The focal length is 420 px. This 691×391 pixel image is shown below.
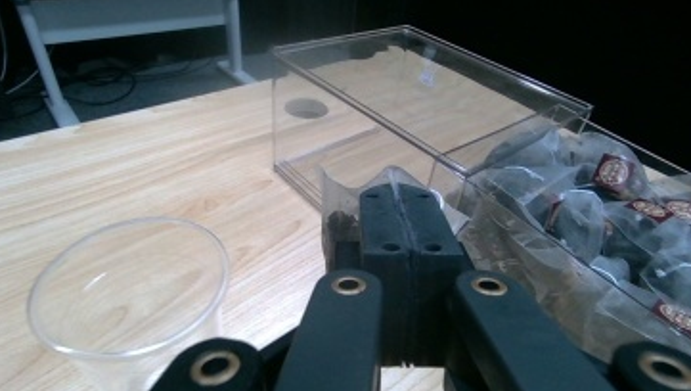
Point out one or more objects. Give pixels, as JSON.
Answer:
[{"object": "clear plastic cup", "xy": [127, 290]}, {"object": "tea bag", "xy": [353, 200]}]

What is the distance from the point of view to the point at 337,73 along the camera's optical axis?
1.203 ft

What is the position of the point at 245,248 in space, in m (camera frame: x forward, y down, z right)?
(0.304, 0.038, -0.073)

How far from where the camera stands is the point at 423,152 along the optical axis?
232 mm

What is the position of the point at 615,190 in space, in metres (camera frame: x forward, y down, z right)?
(0.250, -0.003, 0.165)

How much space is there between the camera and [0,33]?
134.0cm

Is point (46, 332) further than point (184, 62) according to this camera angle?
No

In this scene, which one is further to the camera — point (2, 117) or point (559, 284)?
point (2, 117)

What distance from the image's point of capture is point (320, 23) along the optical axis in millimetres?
2173

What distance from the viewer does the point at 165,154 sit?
38.1 cm

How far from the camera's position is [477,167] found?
0.219m

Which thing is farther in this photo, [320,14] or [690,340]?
[320,14]

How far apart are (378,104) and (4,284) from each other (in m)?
0.335

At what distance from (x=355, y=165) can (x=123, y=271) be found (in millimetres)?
154

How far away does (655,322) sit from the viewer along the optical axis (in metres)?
0.177

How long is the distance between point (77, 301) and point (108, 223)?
14.9 centimetres

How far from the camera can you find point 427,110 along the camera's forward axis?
414mm

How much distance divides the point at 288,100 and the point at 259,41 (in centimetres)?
188.9
